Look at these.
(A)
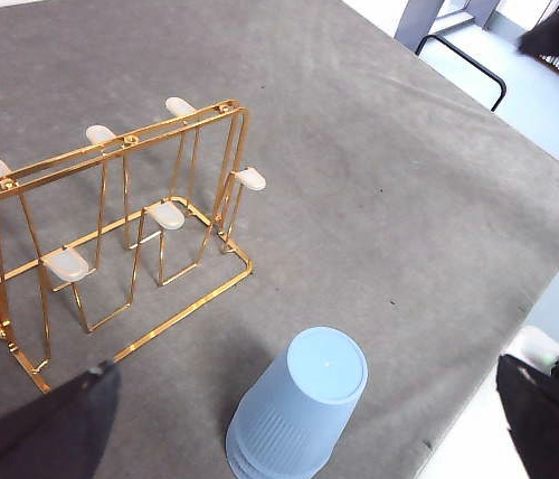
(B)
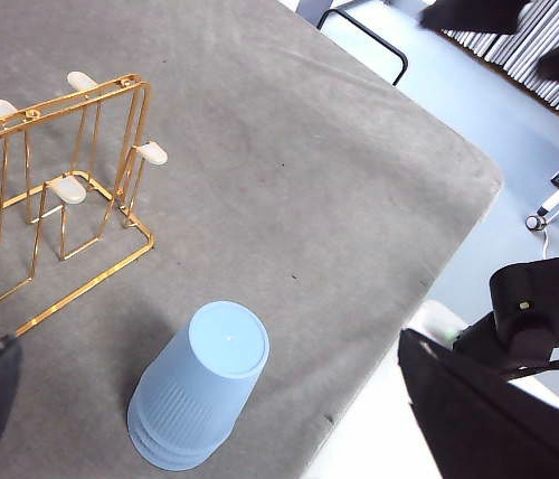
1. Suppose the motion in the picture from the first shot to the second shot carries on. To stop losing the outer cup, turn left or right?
left
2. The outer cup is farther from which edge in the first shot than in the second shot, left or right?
left
